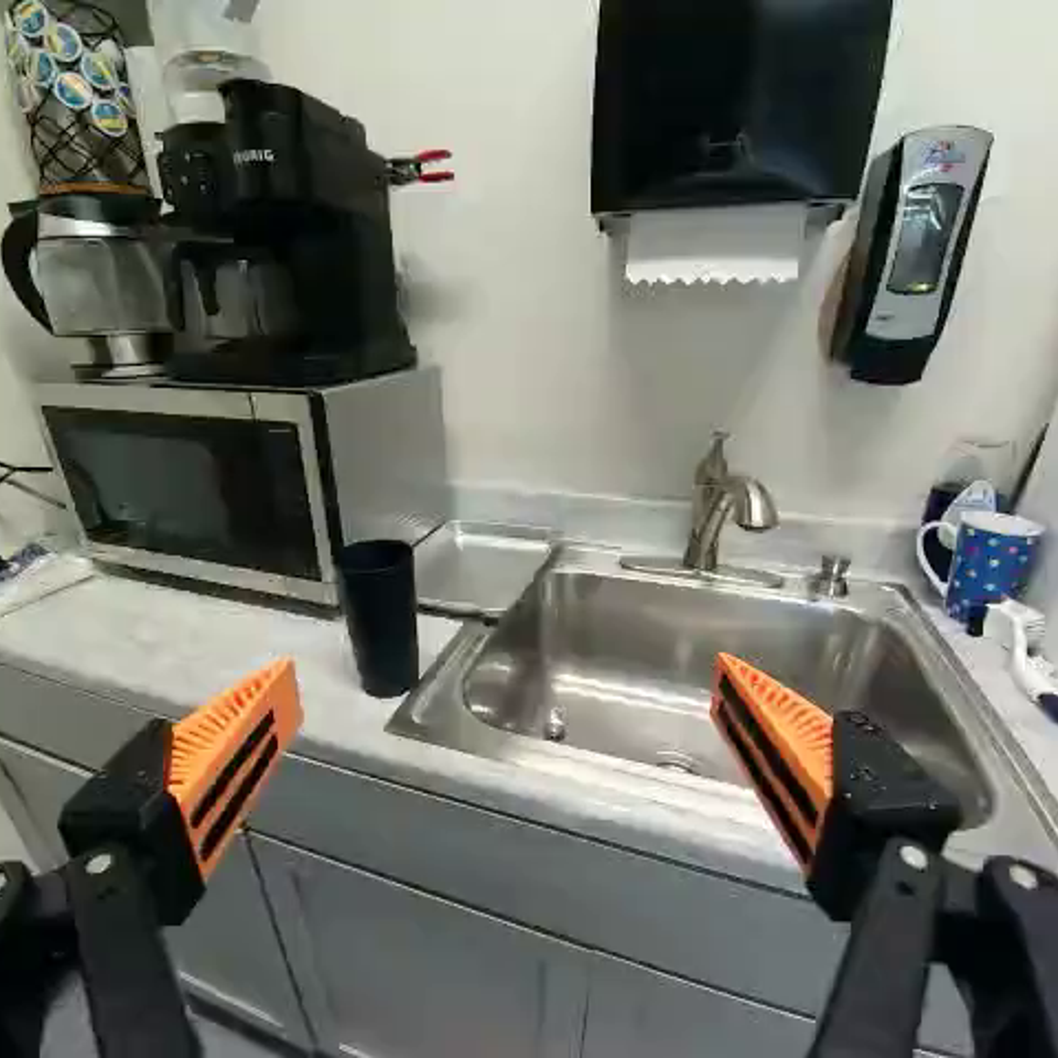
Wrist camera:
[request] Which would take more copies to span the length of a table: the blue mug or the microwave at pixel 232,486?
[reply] the blue mug
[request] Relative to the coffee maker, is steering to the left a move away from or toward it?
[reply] toward
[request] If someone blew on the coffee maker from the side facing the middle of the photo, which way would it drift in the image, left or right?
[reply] left
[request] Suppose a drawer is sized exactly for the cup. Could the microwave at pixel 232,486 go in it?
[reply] no
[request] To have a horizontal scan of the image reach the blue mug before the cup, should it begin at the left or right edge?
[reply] right
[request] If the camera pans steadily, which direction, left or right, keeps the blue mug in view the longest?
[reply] right
